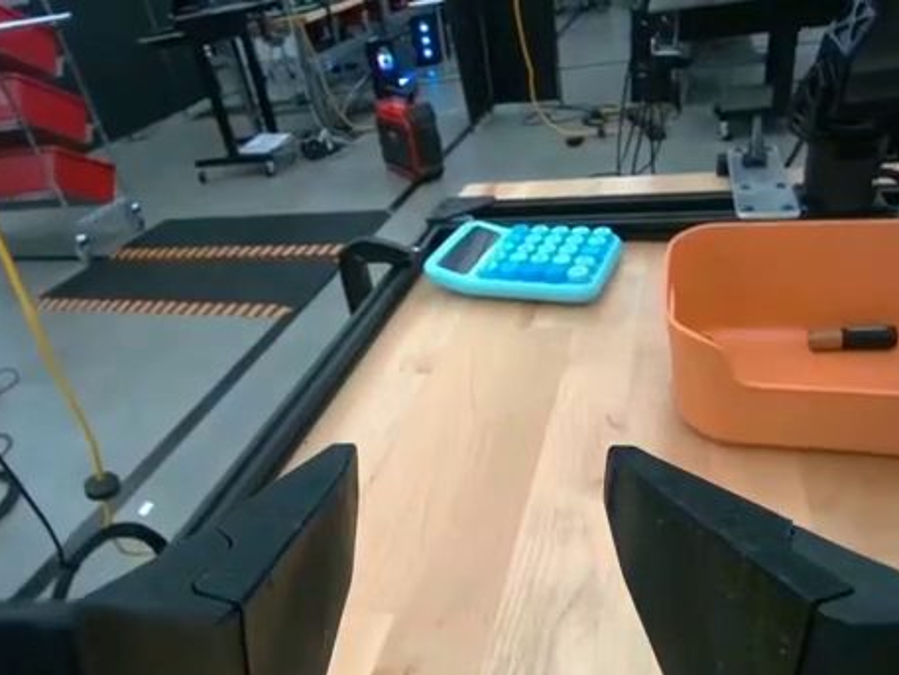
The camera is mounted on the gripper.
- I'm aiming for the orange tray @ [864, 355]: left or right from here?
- That's right.
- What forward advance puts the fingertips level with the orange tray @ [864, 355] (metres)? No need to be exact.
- About 0.28 m.
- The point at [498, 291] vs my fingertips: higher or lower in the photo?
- In the photo, the point at [498, 291] appears higher than the fingertips.
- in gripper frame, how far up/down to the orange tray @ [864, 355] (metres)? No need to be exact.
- Shift 0.08 m down.
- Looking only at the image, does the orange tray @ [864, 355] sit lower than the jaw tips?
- No.
